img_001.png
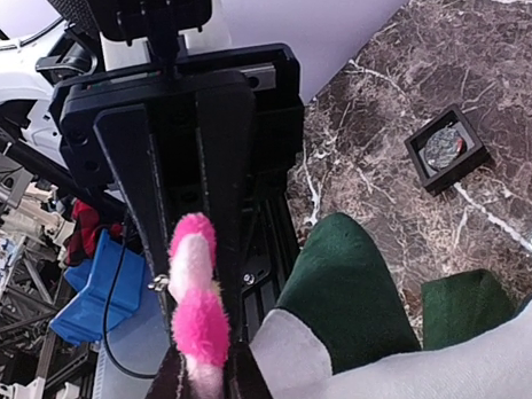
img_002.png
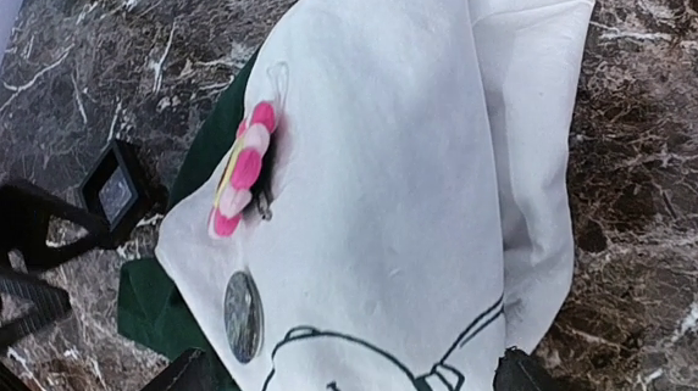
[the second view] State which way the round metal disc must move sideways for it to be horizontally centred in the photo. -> right
